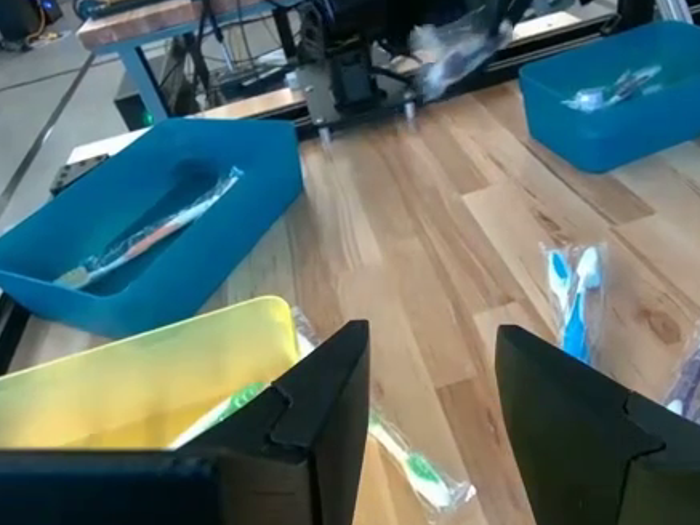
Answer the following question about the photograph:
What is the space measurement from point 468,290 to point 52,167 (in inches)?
122.26

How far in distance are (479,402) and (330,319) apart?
0.135 m

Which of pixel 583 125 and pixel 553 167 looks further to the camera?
pixel 553 167

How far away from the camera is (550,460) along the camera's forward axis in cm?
7.7

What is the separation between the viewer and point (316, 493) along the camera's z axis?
6.4cm

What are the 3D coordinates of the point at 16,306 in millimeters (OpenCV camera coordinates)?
(-290, 39, 470)

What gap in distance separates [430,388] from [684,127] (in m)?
0.347

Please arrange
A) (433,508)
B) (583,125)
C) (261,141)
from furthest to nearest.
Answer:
(261,141)
(583,125)
(433,508)

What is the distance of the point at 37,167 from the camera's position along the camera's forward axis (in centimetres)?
297.1

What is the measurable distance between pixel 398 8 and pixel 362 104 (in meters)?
0.113

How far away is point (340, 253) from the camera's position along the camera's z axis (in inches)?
18.02

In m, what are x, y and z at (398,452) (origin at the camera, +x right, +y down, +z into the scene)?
(0.028, 0.109, 0.294)

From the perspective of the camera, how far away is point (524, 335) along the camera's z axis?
0.097 meters

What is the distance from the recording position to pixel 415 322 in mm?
375

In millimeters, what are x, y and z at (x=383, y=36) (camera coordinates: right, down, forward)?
(39, -259, 591)

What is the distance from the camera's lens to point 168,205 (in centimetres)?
57.7

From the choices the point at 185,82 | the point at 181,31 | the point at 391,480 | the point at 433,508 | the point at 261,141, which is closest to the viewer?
the point at 433,508

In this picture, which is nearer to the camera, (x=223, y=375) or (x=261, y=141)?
(x=223, y=375)

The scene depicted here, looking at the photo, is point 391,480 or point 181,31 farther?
point 181,31

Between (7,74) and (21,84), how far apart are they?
512mm

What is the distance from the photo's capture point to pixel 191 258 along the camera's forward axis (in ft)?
1.371

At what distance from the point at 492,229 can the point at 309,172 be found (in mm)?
233

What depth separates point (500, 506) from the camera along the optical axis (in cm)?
26.1
